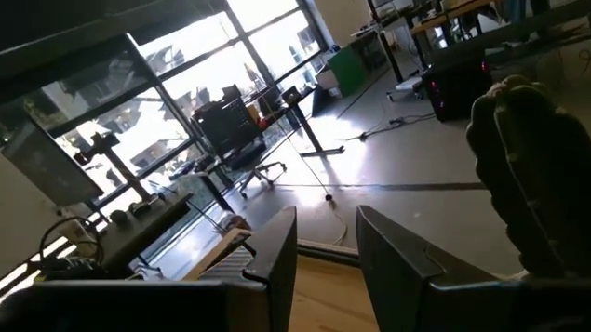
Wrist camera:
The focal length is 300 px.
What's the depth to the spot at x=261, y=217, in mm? Around 3157 millimetres
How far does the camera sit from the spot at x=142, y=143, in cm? Around 361.0 centimetres
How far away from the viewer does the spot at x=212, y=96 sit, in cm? Around 414.8 centimetres
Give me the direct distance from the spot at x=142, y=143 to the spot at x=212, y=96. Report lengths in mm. Around 1109 millimetres
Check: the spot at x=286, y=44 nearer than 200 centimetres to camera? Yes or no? No
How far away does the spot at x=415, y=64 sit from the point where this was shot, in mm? Around 4156 millimetres
